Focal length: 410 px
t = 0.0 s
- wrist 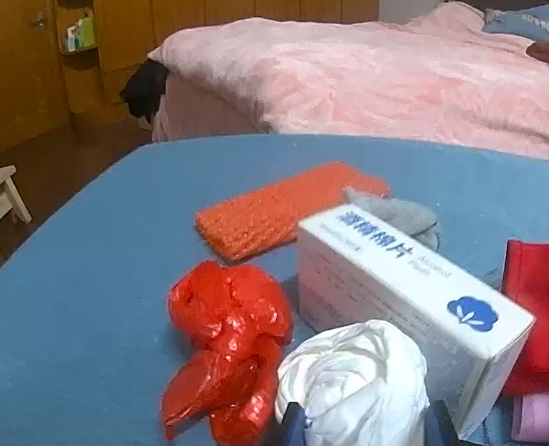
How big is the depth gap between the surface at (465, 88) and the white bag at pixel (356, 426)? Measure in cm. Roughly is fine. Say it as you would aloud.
fifty-two centimetres

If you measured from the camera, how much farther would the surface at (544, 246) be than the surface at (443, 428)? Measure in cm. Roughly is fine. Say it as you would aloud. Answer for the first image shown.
eight centimetres

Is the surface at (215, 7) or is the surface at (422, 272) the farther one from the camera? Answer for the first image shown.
the surface at (215, 7)

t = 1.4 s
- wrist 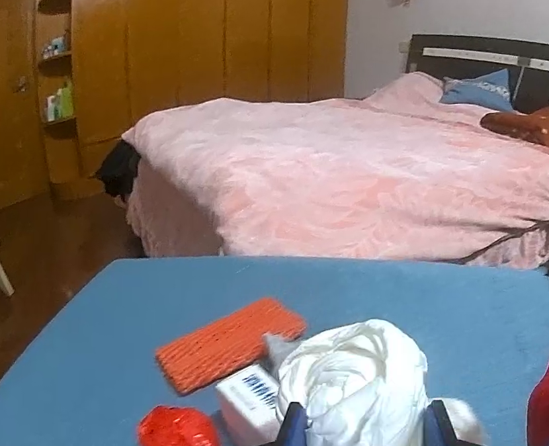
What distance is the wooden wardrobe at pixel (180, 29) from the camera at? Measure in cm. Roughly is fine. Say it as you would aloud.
two hundred seventy-seven centimetres

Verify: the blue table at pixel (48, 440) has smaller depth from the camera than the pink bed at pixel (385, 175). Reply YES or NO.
YES

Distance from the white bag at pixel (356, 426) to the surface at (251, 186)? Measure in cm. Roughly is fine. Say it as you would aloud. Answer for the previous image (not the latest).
twenty-seven centimetres

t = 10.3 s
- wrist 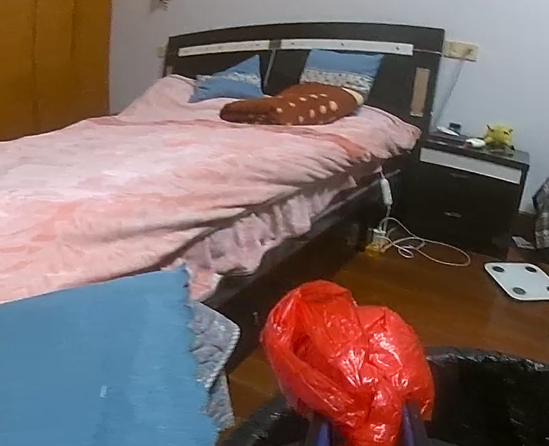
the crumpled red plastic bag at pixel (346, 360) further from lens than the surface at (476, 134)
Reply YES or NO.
NO

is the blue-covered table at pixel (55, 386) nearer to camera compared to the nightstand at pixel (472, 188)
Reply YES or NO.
YES

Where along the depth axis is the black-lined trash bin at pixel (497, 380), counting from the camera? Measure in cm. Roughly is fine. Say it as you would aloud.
twenty-nine centimetres

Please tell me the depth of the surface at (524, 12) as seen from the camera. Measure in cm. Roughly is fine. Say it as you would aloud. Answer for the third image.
one hundred fifty-five centimetres

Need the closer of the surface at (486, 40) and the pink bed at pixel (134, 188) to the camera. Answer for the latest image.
the pink bed at pixel (134, 188)

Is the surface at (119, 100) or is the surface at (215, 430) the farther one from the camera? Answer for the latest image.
the surface at (119, 100)

